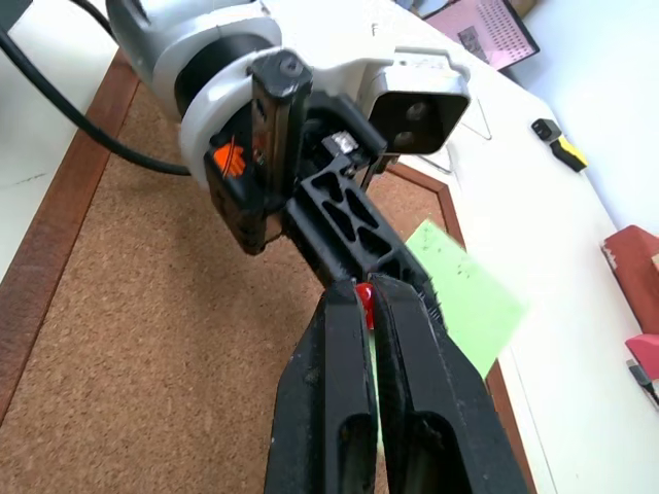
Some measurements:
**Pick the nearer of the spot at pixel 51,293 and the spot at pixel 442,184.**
The spot at pixel 51,293.

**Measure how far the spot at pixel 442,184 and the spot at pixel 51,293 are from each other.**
32.5 cm.

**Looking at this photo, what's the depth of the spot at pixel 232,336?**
19.4 cm.

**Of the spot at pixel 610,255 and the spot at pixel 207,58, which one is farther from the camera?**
The spot at pixel 610,255.

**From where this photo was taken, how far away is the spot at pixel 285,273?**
23.1 cm.

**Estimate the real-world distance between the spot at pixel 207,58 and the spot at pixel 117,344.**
12.0 cm.

